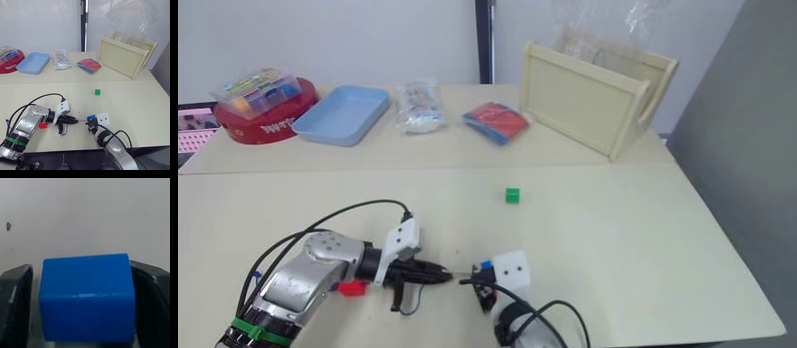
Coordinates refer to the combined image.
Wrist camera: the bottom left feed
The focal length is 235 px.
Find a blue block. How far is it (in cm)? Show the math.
Location: (87, 296)
Endpoints: (39, 298), (135, 298)
Apparent size = 135 − 39 = 96 px
Physical size ≈ 3.1 cm
Distance from the camera = focal length × physical size ÷ apparent size = 235 × 3.1 ÷ 96 = 7.6 cm
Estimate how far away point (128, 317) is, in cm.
7.6
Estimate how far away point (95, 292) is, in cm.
7.6
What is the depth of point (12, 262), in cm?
11.5
